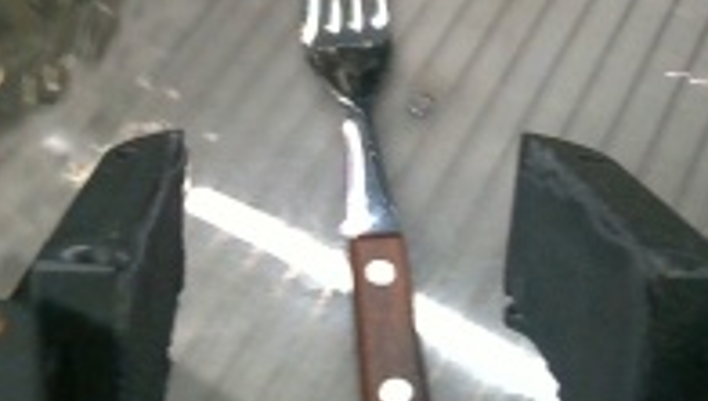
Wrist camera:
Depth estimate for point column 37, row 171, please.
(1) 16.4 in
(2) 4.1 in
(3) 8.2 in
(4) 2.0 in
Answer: 3
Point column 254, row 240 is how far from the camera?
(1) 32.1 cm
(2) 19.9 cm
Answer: 2
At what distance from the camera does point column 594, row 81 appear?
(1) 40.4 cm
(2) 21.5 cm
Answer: 2
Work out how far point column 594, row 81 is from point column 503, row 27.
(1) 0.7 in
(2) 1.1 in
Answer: 2
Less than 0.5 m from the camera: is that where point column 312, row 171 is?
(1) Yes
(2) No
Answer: 1
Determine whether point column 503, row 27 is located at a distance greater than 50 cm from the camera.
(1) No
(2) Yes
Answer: 1
